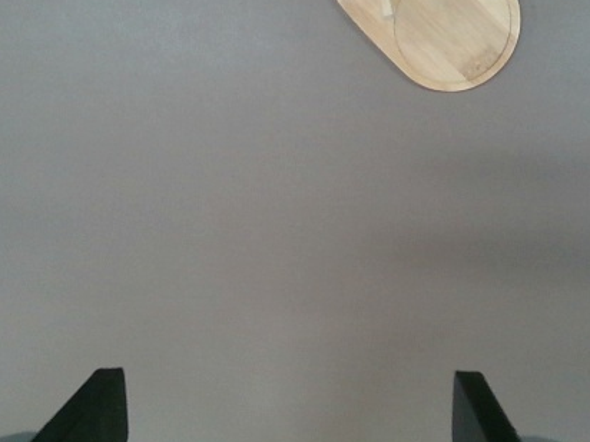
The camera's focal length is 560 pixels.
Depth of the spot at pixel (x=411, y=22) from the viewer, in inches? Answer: Maybe 21.8 in.
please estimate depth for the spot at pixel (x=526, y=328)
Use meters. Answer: That's 0.635 m.
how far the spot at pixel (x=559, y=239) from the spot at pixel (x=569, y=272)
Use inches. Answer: Close to 1.6 in.
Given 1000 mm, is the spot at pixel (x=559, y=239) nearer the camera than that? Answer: yes
